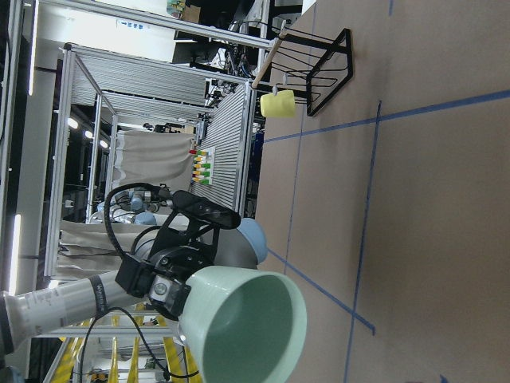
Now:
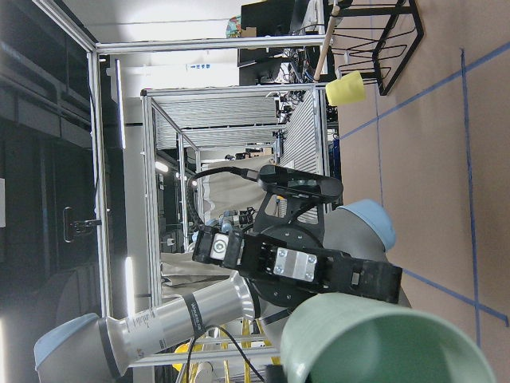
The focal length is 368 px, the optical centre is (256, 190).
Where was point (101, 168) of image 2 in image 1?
[9, 123]
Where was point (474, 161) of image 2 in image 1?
[372, 196]
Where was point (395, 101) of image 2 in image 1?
[319, 125]
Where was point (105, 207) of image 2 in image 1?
[8, 166]
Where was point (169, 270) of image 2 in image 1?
[68, 240]
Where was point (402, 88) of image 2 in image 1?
[326, 115]
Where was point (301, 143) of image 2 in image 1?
[225, 131]
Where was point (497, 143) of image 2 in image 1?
[391, 187]
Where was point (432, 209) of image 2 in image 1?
[332, 227]
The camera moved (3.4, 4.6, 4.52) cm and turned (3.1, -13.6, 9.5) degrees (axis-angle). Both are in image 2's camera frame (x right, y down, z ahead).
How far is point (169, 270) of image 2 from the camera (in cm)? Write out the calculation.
Same point in image 1: (68, 240)
Lens distortion: small
With the camera's turn undone = (68, 240) rotated by (-3.1, 13.6, -9.5) degrees = (178, 277)
Parallax in x = 178 - 169 = 9 px, too small to triangulate
Estimated depth ≈ 194.3 cm
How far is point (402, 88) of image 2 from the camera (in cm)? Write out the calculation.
Same point in image 1: (326, 115)
Lens distortion: small
With the camera's turn undone = (326, 115) rotated by (-3.1, 13.6, -9.5) degrees = (408, 112)
Parallax in y = 112 - 88 = 24 px
Pixels from centre = 112 - 190 = -78 px
Depth = (focal length · move down - pixels from centre · move ahead) / parallax = (368 · 4.6 - (-78) · 4.52) / 24 = (1692.8 - (-352.56)) / 24 = 2045.36 / 24 = 85.2 cm
